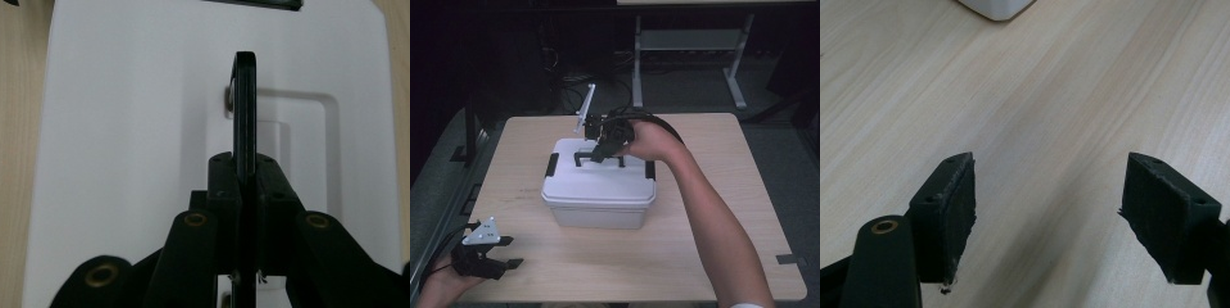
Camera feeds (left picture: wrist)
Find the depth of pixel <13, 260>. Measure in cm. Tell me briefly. The estimated depth of pixel <13, 260> from the camera is 27 centimeters.
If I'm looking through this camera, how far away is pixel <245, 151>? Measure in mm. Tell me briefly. Pixel <245, 151> appears at a camera distance of 92 millimeters.
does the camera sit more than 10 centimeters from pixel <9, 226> Yep.
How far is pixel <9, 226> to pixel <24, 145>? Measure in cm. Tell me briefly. distance from pixel <9, 226> to pixel <24, 145> is roughly 8 centimeters
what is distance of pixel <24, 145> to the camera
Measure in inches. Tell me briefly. Pixel <24, 145> appears at a camera distance of 11 inches.
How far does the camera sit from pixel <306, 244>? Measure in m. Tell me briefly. The camera sees pixel <306, 244> at a depth of 0.06 meters.
